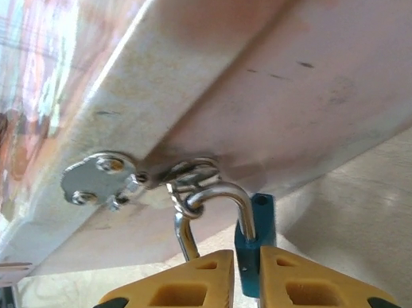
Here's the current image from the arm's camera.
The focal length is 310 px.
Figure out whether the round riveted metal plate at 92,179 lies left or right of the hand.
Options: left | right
left
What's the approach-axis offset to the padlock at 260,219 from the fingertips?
1.2 cm
